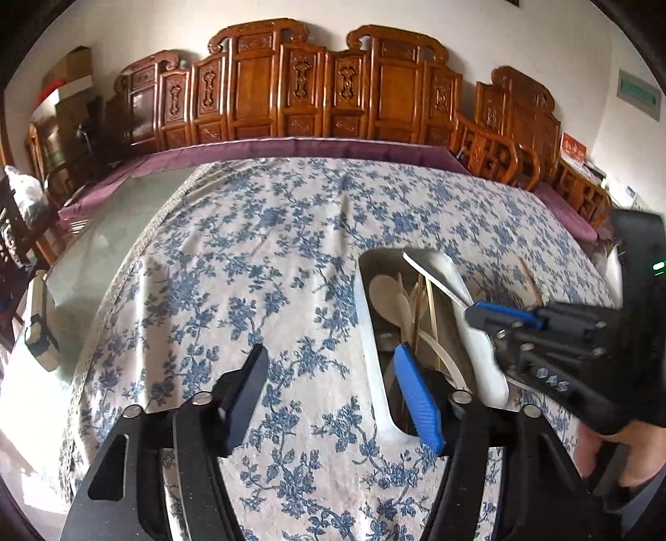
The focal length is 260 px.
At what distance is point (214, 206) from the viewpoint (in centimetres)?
44.2

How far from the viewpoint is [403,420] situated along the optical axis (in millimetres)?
213

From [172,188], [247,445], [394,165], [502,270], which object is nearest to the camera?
[247,445]

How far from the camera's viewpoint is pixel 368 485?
0.567ft

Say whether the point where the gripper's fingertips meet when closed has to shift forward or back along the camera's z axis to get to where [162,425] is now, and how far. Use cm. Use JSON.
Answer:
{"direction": "back", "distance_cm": 6.6}

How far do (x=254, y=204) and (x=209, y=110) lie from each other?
1039 mm

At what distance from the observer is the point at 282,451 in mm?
191

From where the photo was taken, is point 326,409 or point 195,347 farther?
point 195,347

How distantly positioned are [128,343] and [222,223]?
0.832 feet

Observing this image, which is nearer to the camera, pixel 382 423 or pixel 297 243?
pixel 382 423

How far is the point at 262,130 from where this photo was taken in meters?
1.08

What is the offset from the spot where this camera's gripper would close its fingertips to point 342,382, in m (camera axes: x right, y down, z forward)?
(0.010, 0.064, 0.111)

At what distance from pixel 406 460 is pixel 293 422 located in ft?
0.37

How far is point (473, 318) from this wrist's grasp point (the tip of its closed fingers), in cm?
11.6

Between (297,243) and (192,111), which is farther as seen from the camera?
(192,111)

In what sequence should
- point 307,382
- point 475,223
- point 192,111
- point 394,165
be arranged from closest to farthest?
point 307,382 < point 475,223 < point 394,165 < point 192,111

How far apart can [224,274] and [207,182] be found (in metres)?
0.32

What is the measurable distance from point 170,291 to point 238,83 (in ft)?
3.94

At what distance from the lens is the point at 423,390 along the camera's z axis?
8.5 centimetres

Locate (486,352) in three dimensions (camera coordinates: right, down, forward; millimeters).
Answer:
(154, 69, 216)

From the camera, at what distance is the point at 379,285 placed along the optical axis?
29.0 cm

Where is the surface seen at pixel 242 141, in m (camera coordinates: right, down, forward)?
(-0.432, -0.679, 1.038)

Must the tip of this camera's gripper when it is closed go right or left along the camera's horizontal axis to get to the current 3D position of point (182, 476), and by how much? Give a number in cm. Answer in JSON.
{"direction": "left", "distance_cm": 3.9}

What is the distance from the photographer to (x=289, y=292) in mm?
314

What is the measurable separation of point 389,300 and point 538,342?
180mm

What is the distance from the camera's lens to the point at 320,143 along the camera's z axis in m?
1.01

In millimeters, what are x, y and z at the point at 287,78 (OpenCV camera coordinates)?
(-217, -981, 925)
